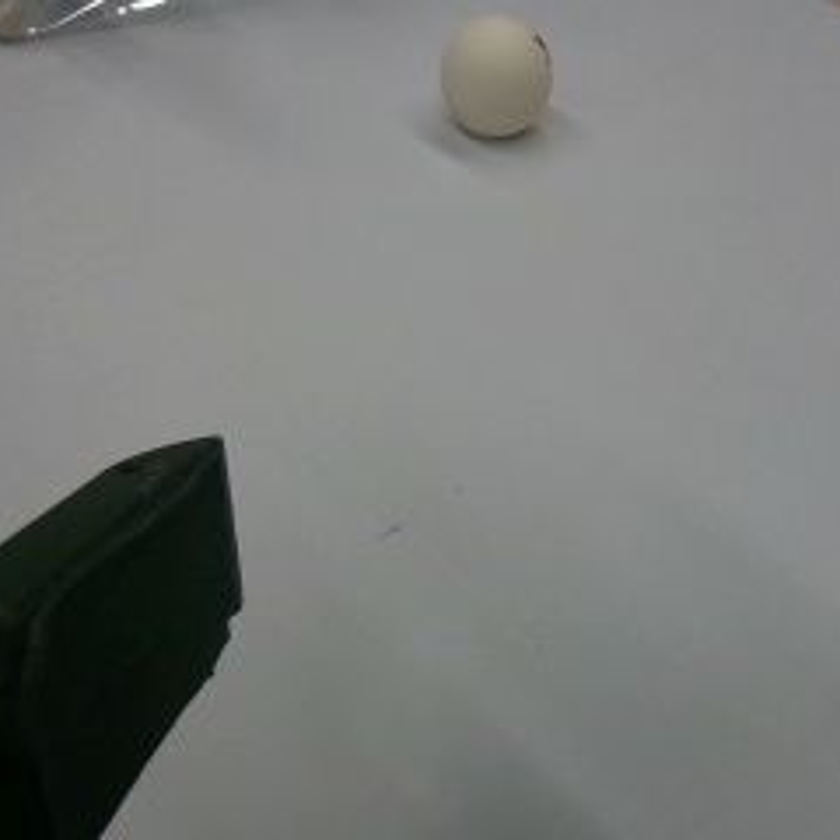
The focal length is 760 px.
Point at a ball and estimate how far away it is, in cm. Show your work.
Pixel: (498, 75)
Opposite edges: (442, 77), (551, 77)
Size in pixels = 551 - 442 = 109 px
Physical size: about 3.7 cm
Depth = focal length * physical size / size in pixels = 760 * 3.7 / 109 = 25.8 cm
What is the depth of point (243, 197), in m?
0.241
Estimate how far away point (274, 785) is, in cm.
13.6
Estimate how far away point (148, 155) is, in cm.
24.9
